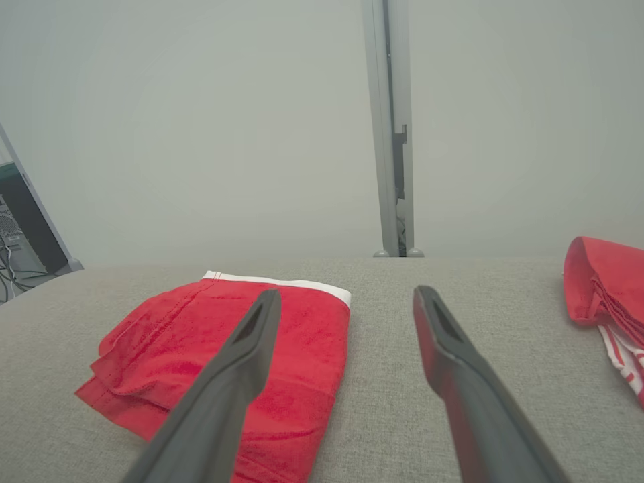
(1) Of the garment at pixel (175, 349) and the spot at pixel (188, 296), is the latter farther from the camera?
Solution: Yes
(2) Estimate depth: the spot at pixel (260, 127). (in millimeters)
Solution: 705 mm
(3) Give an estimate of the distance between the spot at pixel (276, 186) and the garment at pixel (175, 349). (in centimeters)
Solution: 55.7 cm
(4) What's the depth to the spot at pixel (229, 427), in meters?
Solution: 0.066 m
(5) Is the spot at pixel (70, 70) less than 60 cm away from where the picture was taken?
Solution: No
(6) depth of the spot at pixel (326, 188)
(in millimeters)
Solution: 721 mm
